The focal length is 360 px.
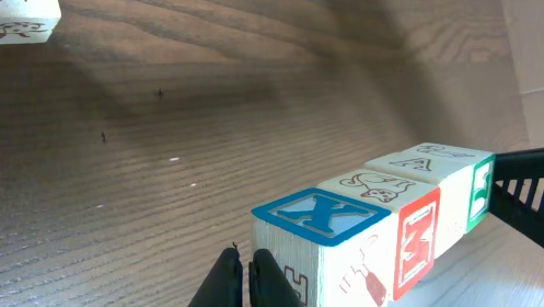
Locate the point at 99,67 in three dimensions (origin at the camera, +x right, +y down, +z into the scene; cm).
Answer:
(-8.2, -4.1, 16.2)

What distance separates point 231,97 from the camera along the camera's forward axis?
21.7 cm

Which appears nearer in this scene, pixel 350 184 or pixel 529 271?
pixel 350 184

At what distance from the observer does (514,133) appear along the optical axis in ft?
2.263

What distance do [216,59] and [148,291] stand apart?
13.2 centimetres

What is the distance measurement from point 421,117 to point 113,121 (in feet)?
1.131

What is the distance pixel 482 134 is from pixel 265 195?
45.6 centimetres

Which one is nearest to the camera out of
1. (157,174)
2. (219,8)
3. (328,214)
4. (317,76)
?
(328,214)

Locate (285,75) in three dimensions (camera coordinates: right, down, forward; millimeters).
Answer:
(9, -56, 254)

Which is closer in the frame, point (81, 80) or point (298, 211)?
point (298, 211)

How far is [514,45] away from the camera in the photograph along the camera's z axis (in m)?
0.757

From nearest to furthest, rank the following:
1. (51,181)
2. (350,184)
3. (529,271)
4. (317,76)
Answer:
1. (350,184)
2. (51,181)
3. (317,76)
4. (529,271)

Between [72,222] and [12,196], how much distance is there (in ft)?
0.083

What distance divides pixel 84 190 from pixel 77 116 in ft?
0.109

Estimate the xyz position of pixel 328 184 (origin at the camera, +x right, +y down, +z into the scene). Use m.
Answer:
(0.019, 0.010, 0.122)

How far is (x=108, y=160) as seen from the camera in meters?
0.162

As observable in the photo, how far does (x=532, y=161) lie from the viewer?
0.160 m

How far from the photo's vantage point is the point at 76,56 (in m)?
0.155

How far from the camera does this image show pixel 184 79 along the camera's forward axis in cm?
19.5

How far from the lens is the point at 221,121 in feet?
0.691

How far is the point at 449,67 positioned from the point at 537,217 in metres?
0.377

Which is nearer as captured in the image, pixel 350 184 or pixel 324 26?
pixel 350 184

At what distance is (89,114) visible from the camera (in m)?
0.157
